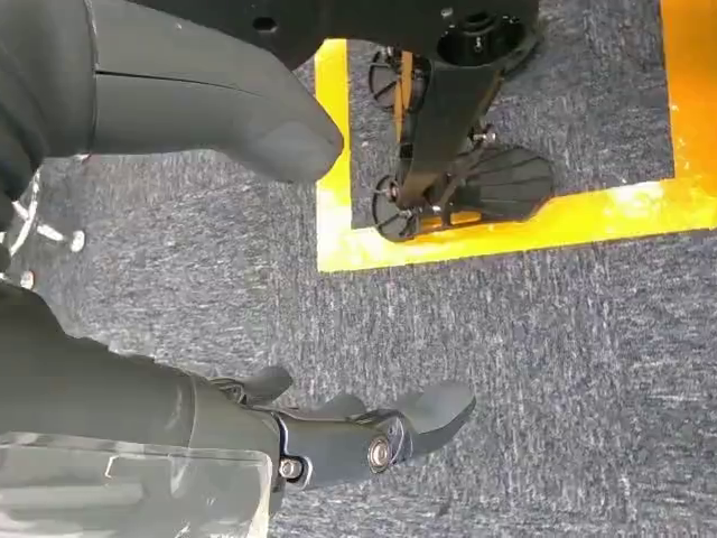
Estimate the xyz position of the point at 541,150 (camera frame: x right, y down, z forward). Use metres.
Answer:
(0.244, -0.158, 0.654)

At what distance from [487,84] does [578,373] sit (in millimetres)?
400

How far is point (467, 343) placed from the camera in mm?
667

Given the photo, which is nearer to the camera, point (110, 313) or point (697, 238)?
point (697, 238)

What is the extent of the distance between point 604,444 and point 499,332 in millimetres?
177

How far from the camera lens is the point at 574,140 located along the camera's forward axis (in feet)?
2.087

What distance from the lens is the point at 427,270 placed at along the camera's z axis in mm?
707

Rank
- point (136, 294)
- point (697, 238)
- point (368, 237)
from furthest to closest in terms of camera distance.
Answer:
point (136, 294) > point (368, 237) > point (697, 238)

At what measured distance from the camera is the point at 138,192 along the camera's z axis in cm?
104.0

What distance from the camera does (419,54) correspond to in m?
0.302

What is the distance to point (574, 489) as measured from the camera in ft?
1.920

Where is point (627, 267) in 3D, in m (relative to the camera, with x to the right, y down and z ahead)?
(0.323, -0.002, 0.589)

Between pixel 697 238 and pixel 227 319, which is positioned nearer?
pixel 697 238

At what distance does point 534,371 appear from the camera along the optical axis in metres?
0.622

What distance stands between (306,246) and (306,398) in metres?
0.250

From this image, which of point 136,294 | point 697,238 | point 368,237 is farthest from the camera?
point 136,294

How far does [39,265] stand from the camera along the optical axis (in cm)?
118.0

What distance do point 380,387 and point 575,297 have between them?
0.297 meters

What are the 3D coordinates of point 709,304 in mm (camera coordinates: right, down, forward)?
(392, 39, 549)

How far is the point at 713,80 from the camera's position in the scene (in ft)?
1.884

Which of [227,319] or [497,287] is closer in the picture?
[497,287]

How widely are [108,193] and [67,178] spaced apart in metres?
0.171

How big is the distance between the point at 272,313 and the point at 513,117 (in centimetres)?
48.7
